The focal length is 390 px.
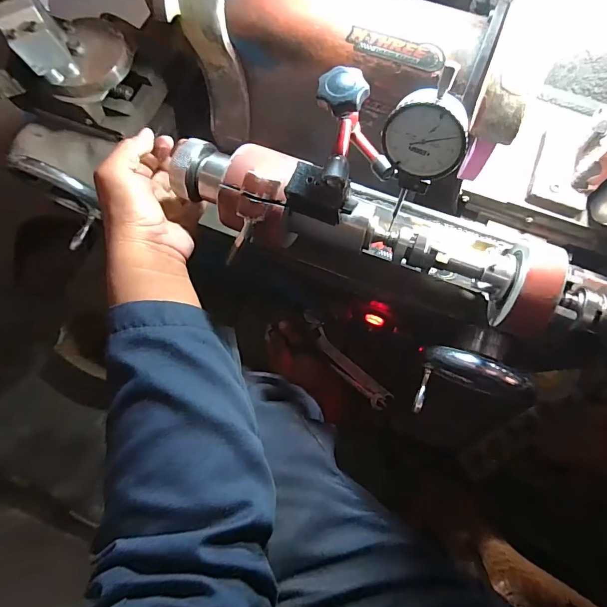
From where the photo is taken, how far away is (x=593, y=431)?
0.73 m

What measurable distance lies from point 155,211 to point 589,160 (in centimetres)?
42.8

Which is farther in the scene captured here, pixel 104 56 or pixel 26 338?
pixel 26 338

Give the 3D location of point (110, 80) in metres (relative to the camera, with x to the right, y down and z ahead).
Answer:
(-0.234, -0.275, 0.478)

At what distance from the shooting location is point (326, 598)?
1.187 ft

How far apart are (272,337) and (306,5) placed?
2.184ft

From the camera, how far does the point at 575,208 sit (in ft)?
1.30

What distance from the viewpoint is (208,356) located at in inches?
13.41

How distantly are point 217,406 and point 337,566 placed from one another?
0.614 feet

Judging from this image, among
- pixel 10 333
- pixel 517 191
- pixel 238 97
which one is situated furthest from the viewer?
pixel 10 333

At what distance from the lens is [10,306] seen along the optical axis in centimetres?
114.9

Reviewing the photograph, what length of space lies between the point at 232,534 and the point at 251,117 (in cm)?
46.0

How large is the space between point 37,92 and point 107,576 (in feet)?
1.67

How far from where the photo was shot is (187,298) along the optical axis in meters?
0.37

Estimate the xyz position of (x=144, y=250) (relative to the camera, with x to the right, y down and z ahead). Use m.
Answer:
(-0.133, -0.047, 0.344)

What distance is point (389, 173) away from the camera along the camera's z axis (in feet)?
0.93

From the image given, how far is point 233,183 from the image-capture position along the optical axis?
1.103ft

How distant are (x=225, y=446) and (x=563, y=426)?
2.444 ft

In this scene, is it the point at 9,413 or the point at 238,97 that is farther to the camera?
the point at 9,413

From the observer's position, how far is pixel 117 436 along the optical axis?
1.027ft

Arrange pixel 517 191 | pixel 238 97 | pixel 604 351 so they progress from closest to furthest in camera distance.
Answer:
1. pixel 517 191
2. pixel 238 97
3. pixel 604 351

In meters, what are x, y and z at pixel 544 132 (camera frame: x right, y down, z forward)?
(0.268, -0.191, 0.387)

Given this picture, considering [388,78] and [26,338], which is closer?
[388,78]
